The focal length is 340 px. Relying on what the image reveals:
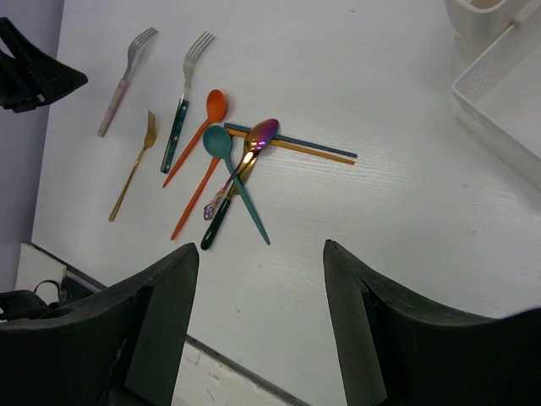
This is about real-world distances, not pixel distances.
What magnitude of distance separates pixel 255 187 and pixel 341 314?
328 millimetres

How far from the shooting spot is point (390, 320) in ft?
0.219

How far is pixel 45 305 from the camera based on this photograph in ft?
1.677

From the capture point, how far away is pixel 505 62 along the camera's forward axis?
0.908ft

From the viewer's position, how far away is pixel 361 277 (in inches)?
3.93

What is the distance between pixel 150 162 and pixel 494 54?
1.532 ft

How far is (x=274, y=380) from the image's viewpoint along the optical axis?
0.411 m

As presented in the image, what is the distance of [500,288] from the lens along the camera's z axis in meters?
0.297

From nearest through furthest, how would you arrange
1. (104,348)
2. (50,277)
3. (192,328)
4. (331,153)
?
(104,348) < (331,153) < (192,328) < (50,277)

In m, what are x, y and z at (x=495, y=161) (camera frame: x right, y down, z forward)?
(0.203, -0.040, 0.301)

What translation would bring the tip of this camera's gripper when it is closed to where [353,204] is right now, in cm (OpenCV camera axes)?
(9.5, -2.1, 21.7)

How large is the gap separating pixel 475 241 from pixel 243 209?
265 mm

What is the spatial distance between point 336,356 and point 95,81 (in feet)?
2.040

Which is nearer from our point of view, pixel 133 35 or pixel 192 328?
pixel 192 328

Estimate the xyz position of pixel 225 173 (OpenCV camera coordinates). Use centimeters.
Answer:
(-6.4, -4.3, 45.8)

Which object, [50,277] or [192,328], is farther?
[50,277]

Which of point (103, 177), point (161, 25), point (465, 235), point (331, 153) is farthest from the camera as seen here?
point (103, 177)

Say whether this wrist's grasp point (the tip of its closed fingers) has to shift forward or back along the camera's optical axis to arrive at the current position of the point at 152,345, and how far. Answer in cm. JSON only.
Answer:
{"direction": "back", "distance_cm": 5.5}

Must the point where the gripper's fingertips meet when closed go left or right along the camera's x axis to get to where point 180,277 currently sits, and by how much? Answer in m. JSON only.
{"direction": "left", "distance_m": 0.028}

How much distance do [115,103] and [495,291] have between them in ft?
1.993

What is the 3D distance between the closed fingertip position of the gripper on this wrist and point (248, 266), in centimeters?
29.3

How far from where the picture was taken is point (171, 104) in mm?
515

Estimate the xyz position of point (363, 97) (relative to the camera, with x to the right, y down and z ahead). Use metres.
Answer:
(0.100, -0.118, 0.364)

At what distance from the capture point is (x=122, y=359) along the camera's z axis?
0.076 m

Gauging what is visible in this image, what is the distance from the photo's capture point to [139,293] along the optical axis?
89 mm

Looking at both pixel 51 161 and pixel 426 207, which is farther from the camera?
pixel 51 161

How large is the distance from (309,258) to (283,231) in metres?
0.047
